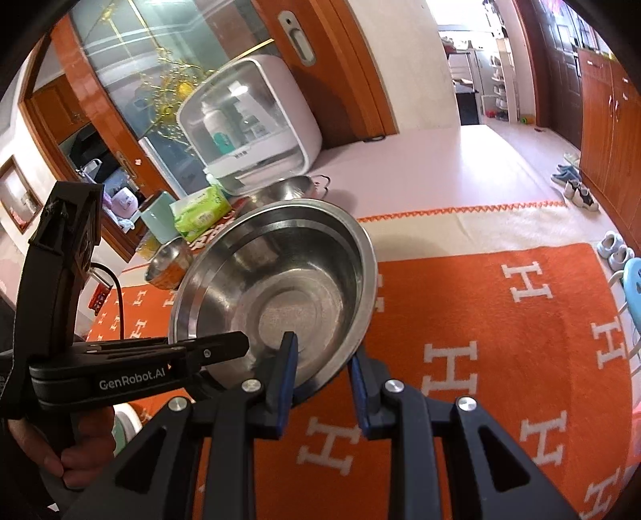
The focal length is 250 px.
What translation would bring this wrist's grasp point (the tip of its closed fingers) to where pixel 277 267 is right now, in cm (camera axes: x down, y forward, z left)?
(-4.3, 6.8, 3.7)

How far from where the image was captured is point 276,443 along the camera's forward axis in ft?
0.576

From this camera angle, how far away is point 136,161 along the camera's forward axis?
65.2cm

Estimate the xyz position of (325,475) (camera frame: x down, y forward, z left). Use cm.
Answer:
(15.7, 14.5, -0.3)

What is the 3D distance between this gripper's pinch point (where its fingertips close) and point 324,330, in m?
0.032

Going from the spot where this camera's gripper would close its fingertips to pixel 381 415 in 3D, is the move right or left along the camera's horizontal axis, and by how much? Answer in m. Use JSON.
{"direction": "right", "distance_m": 0.018}

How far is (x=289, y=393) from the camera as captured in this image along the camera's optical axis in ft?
0.278

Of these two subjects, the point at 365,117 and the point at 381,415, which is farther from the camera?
the point at 365,117

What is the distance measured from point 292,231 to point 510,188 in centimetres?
30.4

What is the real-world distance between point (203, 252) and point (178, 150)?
742 mm

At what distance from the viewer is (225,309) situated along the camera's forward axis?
7.41 inches

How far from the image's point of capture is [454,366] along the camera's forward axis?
0.538 ft

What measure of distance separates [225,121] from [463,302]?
1.827 feet

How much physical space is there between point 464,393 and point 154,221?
2.307 ft

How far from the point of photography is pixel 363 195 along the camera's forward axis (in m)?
0.358

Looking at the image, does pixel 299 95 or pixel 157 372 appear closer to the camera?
pixel 157 372

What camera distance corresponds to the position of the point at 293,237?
0.185 m

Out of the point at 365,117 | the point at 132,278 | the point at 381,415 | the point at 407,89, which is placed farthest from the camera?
the point at 132,278

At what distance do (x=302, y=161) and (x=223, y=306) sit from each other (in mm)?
390

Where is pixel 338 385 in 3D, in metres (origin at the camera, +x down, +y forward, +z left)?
(0.094, 0.193, -0.014)

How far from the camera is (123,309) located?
0.473 metres

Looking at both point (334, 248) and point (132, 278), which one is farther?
point (132, 278)

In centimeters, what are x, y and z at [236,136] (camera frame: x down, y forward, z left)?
(-31.3, 46.3, 19.2)

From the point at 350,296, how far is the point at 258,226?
0.094 m

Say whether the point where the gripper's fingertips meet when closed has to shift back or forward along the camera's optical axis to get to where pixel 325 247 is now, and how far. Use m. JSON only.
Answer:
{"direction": "forward", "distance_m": 0.043}

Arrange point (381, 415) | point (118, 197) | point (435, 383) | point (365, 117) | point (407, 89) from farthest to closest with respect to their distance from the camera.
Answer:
point (118, 197)
point (365, 117)
point (407, 89)
point (435, 383)
point (381, 415)

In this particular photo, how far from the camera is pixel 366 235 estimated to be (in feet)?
0.422
